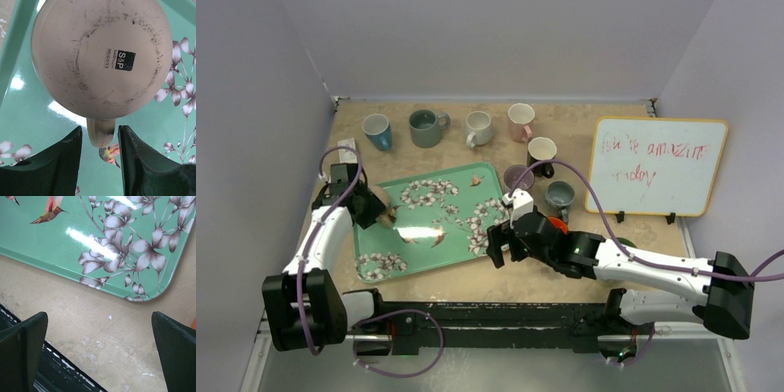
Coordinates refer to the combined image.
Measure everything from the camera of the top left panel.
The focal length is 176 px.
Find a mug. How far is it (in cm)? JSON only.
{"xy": [100, 57], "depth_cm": 9.2}
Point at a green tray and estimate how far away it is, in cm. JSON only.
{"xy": [31, 118], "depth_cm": 18.7}
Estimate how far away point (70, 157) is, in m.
0.097
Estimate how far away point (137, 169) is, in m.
0.066
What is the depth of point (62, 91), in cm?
10.0
